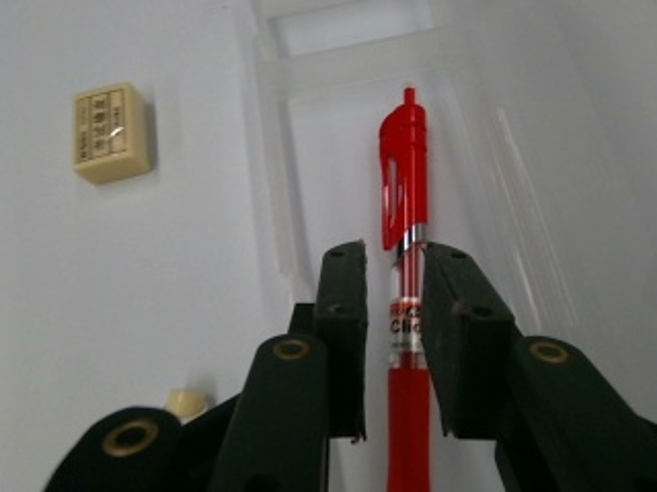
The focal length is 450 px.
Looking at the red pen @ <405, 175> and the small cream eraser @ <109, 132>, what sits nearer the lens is the red pen.
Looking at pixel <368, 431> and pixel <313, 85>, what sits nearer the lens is pixel <368, 431>.
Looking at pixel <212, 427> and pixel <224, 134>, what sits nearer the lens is pixel <212, 427>.
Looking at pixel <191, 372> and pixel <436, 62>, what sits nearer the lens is pixel <191, 372>.
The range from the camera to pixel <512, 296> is 13.4 centimetres.
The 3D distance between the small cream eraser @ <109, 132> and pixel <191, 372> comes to 8.8 centimetres.
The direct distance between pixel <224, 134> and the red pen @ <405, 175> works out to 7.6 centimetres.
